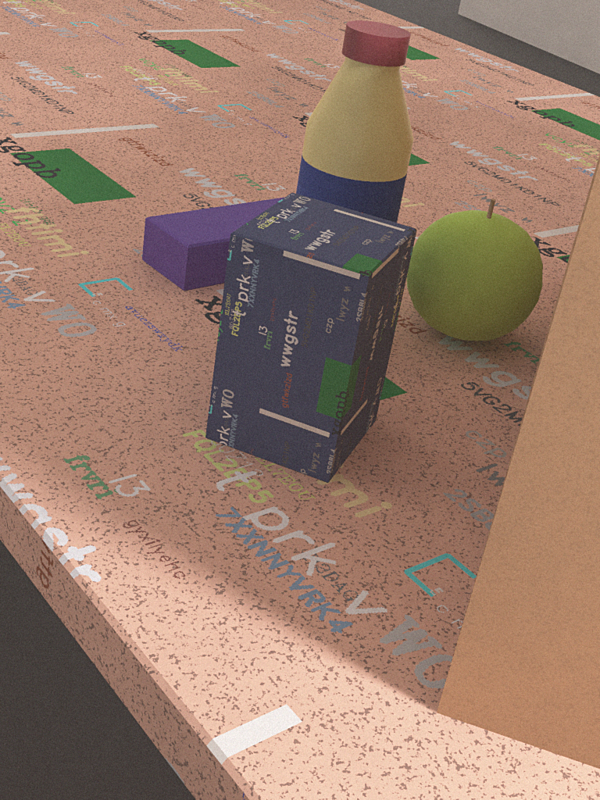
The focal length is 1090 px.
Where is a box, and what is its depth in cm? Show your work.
Location: (306, 332)
Edge pixels: (274, 463), (330, 203)
Apparent span = sqrt((330 - 274)**2 + (463 - 203)**2) = 266 px
Real span ~ 11.3 cm
Distance from the camera = focal length * real span / apparent span = 1090 * 11.3 / 266 = 46.3 cm
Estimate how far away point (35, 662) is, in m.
1.393
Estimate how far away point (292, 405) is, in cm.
45.1
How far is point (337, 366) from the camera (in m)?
0.434
